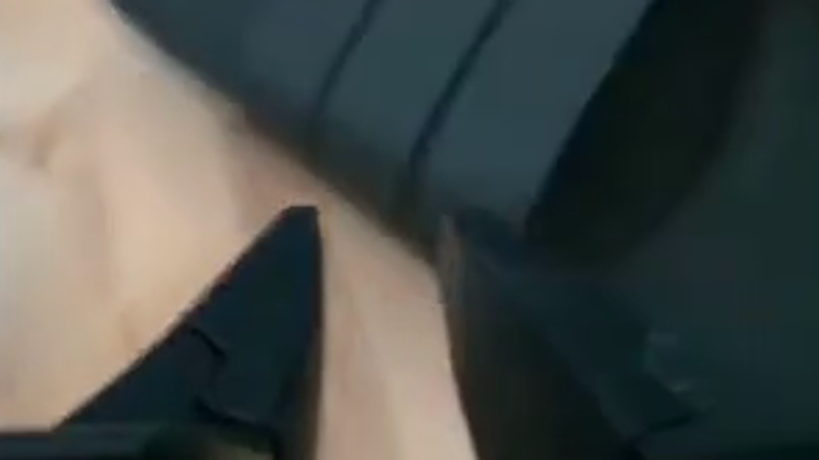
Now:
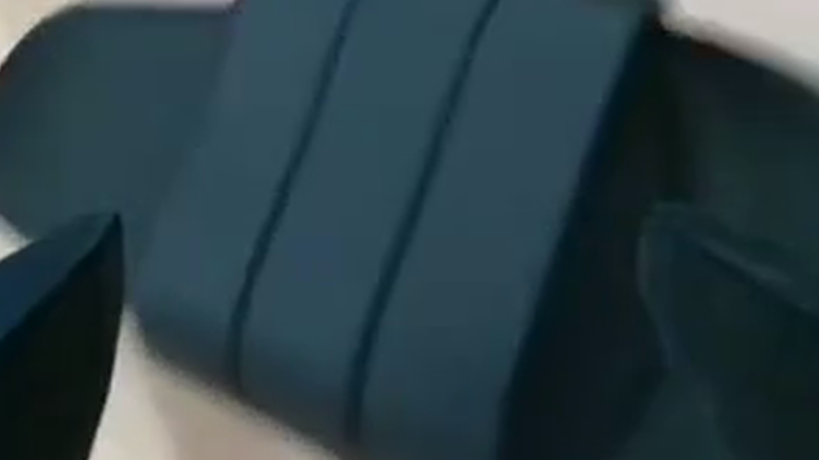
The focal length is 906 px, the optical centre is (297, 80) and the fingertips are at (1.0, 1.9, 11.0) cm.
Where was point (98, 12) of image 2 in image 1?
out of view
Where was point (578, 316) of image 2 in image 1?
[617, 140]
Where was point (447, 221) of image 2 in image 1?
[518, 37]
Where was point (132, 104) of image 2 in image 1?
out of view
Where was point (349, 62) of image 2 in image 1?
out of view
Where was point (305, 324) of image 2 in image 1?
[376, 115]
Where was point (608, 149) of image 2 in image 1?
out of view
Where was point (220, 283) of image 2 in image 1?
[308, 67]
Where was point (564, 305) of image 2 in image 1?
[607, 126]
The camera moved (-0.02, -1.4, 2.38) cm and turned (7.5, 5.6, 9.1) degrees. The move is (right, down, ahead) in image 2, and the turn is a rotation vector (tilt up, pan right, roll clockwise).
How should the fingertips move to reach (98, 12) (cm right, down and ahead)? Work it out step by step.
Match in image 1: out of view, so can't triangulate
Estimated depth ≈ 26.0 cm
Right of the camera = (x - centre x) · depth / focal length = (98 - 297) · 26.0 / 906 = -5.7 cm
Down from the camera = (y - centre y) · depth / focal length = (12 - 80) · 26.0 / 906 = -2.0 cm
Offset = (right, down, depth) - fingertips = (-5.7, -2.0, 26.0) - (1.0, 1.9, 11.0) = (-6.7, -3.9, 15.0) cm
Between the fingers? no
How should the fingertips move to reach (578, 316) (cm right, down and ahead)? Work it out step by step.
Match in image 1: (617, 140)
Lens distortion: small
Corrected for the turn = (617, 140) rotated by (-7.5, -5.6, -9.1) degrees = (539, 213)
Disparity in y = 213 - 316 = -103 px
Pixels from centre = 213 - 80 = 133 px
Depth = (focal length · move down - pixels from centre · move ahead) / disparity = (906 · (-1.4) - 133 · 2.38) / (-103) = (-1268.4 - 316.54) / (-103) = -1584.94 / (-103) = 15.4 cm
Right of the camera = (x - centre x) · depth / focal length = (578 - 297) · 15.4 / 906 = 4.8 cm
Down from the camera = (y - centre y) · depth / focal length = (316 - 80) · 15.4 / 906 = 4.0 cm
Offset = (right, down, depth) - fingertips = (4.8, 4.0, 15.4) - (1.0, 1.9, 11.0) = (3.8, 2.1, 4.4) cm
Between the fingers? no
